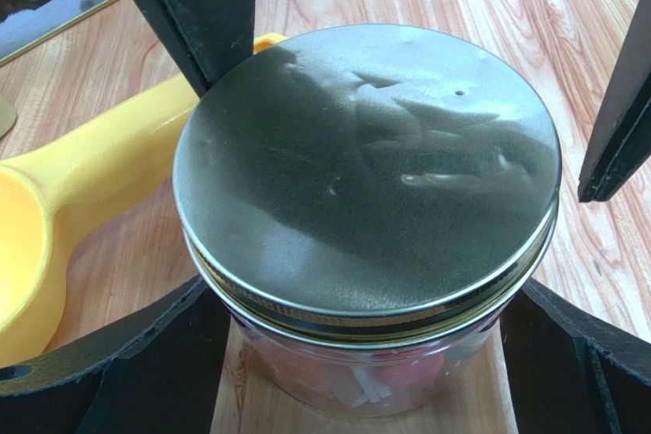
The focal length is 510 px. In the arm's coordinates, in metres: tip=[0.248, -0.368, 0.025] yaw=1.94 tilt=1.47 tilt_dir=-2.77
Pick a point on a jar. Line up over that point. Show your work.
Jar: pixel (367, 165)
Going straight down, the gripper lands at: (366, 285)
Offset right in the picture ~ 0.001 m
Offset up in the picture ~ -0.003 m
Picture right, in the arm's axes = (cos(yaw), sin(yaw)) = (cos(1.94), sin(1.94)) = (-0.361, 0.933)
Picture up, in the arm's axes = (-sin(yaw), cos(yaw)) = (-0.933, -0.361)
Move = offset right * picture right + offset up * picture up = 0.001 * (-0.361, 0.933) + (-0.003) * (-0.933, -0.361) = (0.002, 0.002) m
Goal = tip + move = (0.248, -0.368) + (0.002, 0.002) = (0.250, -0.366) m
Distance to move = sqrt(0.002**2 + 0.002**2) = 0.003 m
Already lined up (within 0.02 m)? 0.003 < 0.02, so yes
